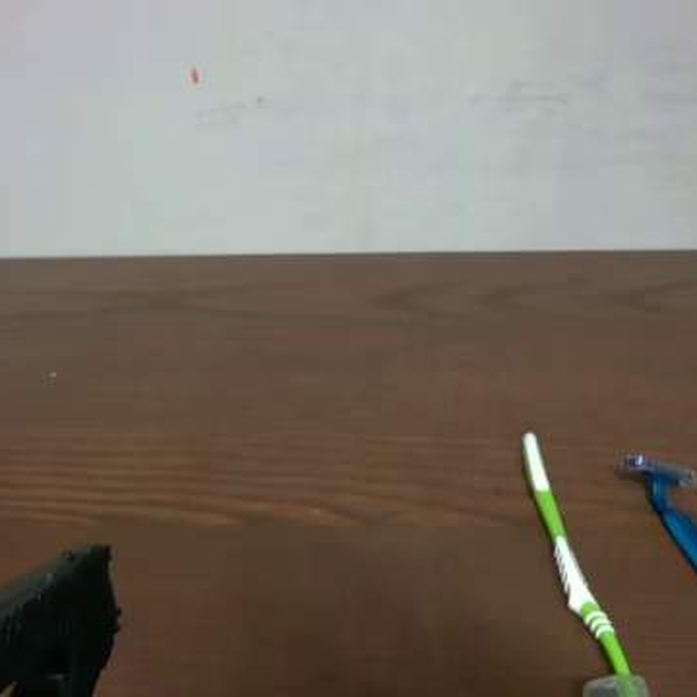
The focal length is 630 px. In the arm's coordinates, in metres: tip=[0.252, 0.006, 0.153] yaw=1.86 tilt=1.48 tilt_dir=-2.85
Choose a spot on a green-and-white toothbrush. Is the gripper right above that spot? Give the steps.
Green-and-white toothbrush: pixel (579, 591)
Where the gripper would land: below the image
Error right in the image ~ 0.078 m
Error up in the image ~ 0.115 m
Image right, in the arm's axes = (cos(yaw), sin(yaw)) = (cos(1.86), sin(1.86)) = (-0.285, 0.958)
Image up, in the arm's axes = (-sin(yaw), cos(yaw)) = (-0.958, -0.285)
Move = error right * image right + error up * image up = 0.078 * (-0.285, 0.958) + 0.115 * (-0.958, -0.285) = (-0.132, 0.042) m
New position = tip + move = (0.252, 0.006) + (-0.132, 0.042) = (0.120, 0.048) m
Distance to move = sqrt((-0.132)**2 + 0.042**2) = 0.139 m
Lined up (within 0.02 m)? 0.139 >= 0.02, so no
